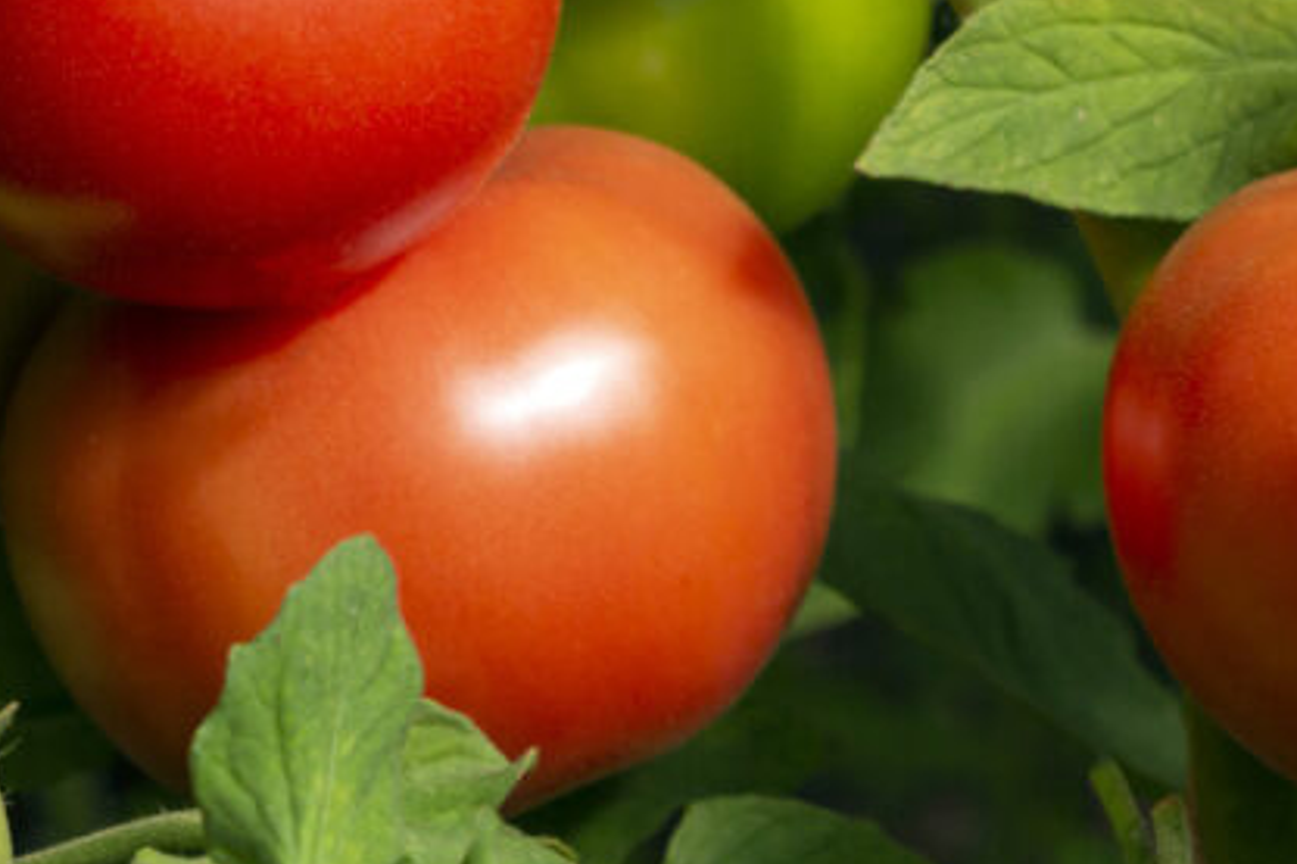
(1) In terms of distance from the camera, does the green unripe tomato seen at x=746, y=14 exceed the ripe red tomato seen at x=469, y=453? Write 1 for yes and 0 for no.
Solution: 1
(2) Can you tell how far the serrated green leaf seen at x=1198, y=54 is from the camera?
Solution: About 0.369 metres.
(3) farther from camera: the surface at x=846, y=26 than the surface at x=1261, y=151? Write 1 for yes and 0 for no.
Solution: 1
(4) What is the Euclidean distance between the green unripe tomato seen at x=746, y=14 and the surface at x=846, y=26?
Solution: About 0.014 metres.
